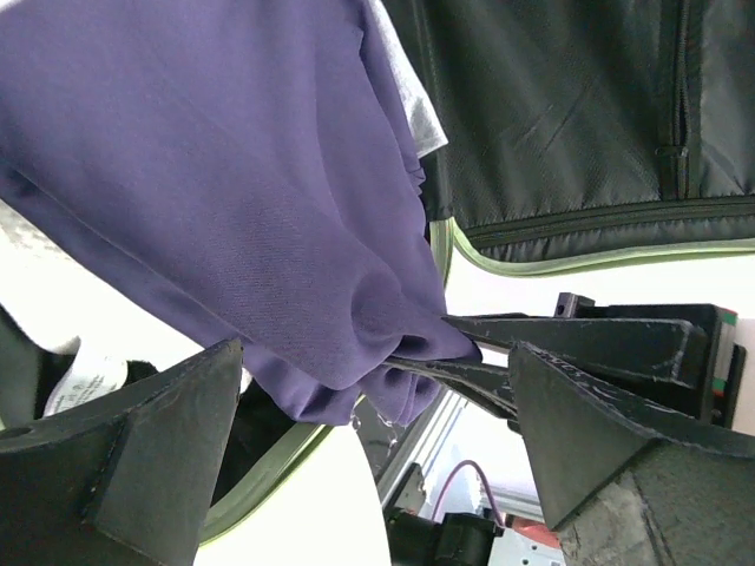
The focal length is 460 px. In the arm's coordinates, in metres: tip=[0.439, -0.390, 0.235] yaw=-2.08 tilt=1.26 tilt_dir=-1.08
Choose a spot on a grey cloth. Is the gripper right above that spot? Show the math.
Grey cloth: at (428, 135)
Going straight down, the gripper lands at: (113, 332)
Error right in the picture ~ 0.255 m
Error up in the picture ~ 0.180 m
Picture right, in the arm's axes = (cos(yaw), sin(yaw)) = (cos(-2.08), sin(-2.08)) = (-0.487, -0.873)
Picture up, in the arm's axes = (-sin(yaw), cos(yaw)) = (0.873, -0.487)
Move = error right * picture right + error up * picture up = 0.255 * (-0.487, -0.873) + 0.180 * (0.873, -0.487) = (0.033, -0.310) m
Target = tip + move = (0.439, -0.390) + (0.033, -0.310) = (0.472, -0.700) m
Distance to move = sqrt(0.033**2 + (-0.310)**2) = 0.312 m
Lined up (within 0.02 m)? 0.312 >= 0.02, so no
